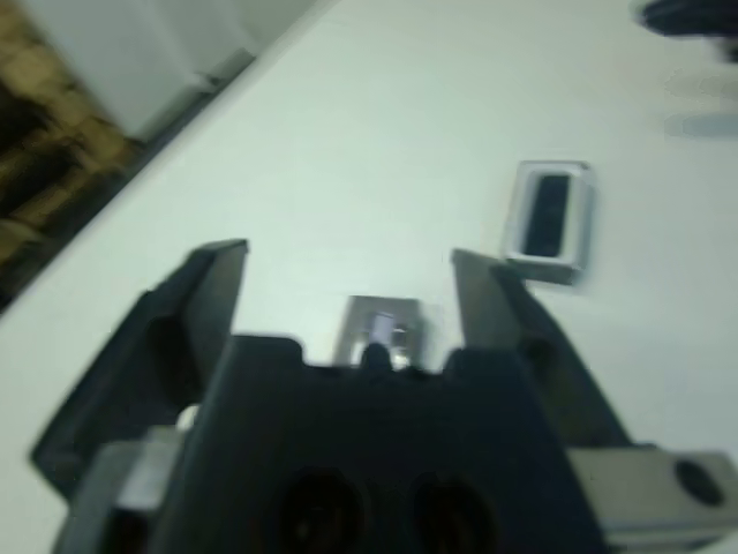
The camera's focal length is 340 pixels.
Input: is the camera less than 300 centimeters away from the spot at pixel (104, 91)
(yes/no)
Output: Yes.
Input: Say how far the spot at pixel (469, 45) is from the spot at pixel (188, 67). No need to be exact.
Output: 233 centimeters.
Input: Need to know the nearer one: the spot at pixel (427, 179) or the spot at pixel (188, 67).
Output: The spot at pixel (427, 179).
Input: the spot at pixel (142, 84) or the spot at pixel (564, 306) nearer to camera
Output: The spot at pixel (564, 306).
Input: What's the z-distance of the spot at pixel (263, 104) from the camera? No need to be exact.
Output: 55 centimeters.
